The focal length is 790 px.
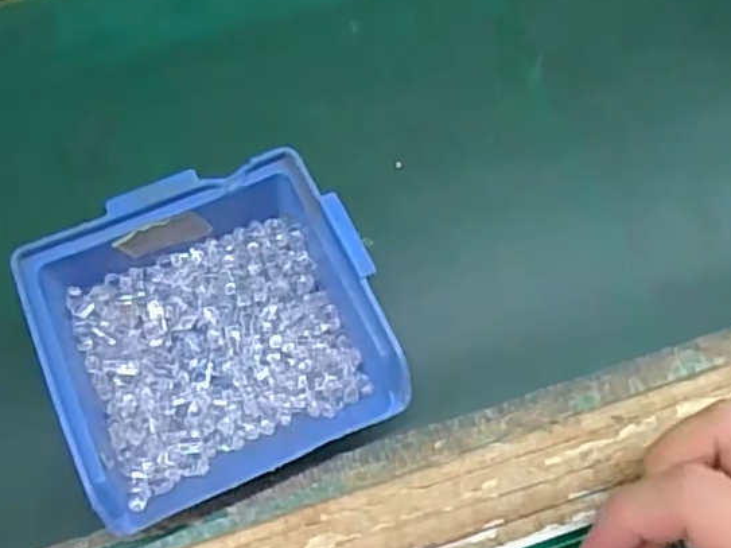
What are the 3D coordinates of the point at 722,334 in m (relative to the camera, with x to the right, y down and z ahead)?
(0.131, 0.022, 0.301)

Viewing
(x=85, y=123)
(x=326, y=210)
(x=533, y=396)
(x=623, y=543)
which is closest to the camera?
(x=623, y=543)

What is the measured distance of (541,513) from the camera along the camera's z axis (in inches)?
11.02

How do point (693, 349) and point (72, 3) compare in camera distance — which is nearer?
point (693, 349)

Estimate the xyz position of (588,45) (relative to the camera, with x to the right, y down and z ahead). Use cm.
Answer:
(9.6, -9.9, 34.8)

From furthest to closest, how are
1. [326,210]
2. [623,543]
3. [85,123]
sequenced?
1. [85,123]
2. [326,210]
3. [623,543]

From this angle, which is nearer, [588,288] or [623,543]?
[623,543]

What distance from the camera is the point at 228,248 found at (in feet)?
0.946

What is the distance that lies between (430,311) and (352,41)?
0.124m

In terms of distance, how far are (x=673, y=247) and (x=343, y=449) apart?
0.150 metres

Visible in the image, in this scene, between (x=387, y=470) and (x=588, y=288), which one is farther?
(x=588, y=288)

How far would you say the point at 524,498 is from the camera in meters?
0.277

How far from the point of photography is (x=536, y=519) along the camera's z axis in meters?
0.280

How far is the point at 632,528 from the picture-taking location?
0.728 ft

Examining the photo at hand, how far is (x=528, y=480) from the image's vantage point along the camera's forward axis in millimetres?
279

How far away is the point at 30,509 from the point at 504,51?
0.855 feet

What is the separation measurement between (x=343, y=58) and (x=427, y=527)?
19.1 cm

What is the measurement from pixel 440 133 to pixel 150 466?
0.173 meters

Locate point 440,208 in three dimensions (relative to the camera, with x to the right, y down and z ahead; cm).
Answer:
(3.0, -2.6, 31.5)

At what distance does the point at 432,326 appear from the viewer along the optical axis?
298 mm

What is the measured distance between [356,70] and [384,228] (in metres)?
0.073

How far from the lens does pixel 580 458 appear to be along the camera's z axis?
11.14 inches

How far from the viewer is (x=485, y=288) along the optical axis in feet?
1.002
